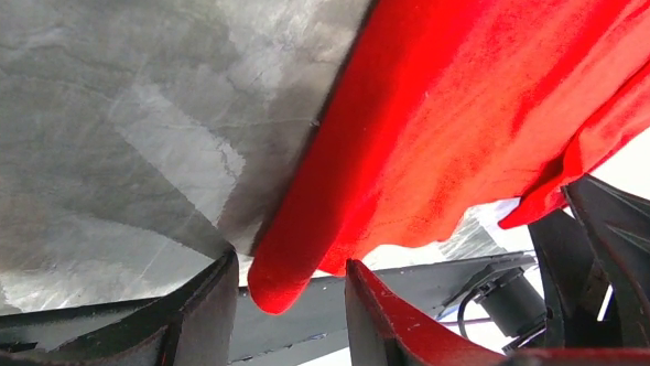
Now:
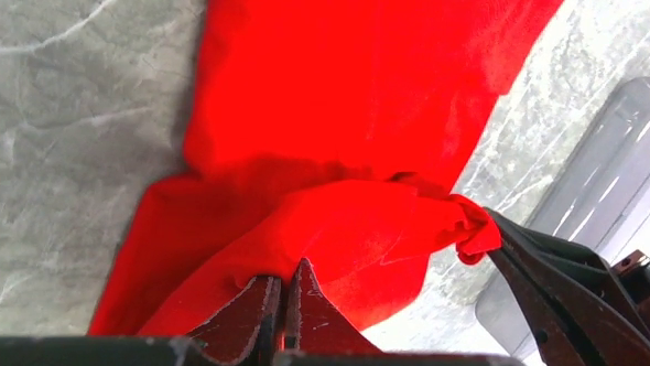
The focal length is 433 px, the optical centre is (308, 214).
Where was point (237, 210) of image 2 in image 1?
out of view
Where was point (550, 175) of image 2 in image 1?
out of view
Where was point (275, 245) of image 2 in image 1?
moved
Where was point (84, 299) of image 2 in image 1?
out of view
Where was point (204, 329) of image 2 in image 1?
on the gripper
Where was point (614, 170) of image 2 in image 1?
out of view
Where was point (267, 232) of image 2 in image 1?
moved
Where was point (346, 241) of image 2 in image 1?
out of view
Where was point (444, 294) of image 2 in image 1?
out of view
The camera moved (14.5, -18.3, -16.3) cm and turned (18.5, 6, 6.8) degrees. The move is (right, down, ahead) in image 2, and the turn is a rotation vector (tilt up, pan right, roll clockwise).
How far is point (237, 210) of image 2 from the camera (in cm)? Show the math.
Same point in image 1: out of view, so can't triangulate
Depth by eye ≈ 20.0 cm
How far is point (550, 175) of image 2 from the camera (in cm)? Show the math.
Same point in image 1: out of view, so can't triangulate
Depth by eye ≈ 53.1 cm
